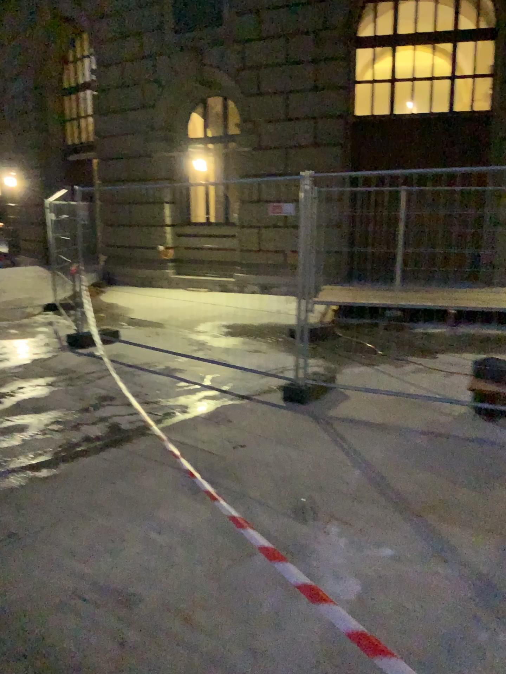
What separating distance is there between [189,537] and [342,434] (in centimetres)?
172

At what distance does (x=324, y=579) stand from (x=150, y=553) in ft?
2.68

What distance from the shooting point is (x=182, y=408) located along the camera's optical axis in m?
4.77

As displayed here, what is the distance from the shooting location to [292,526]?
2879 mm

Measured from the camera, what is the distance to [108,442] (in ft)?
13.0

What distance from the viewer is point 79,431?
4156 millimetres

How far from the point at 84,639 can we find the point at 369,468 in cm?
206

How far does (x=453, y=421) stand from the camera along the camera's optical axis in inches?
173

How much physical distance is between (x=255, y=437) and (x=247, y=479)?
708 millimetres

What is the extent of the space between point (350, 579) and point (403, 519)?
65 cm

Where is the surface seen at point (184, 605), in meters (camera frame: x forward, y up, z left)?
(2.26, -1.12, 0.27)

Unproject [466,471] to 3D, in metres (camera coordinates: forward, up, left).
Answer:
(3.55, -0.90, -1.36)

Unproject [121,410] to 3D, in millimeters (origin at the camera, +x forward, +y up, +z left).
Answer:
(4633, -671, 1080)

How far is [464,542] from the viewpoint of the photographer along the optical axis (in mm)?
2756

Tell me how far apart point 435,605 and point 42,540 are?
183cm

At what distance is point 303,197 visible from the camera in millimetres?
4668

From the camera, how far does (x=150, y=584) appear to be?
2393 millimetres

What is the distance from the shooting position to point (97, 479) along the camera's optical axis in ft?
11.1
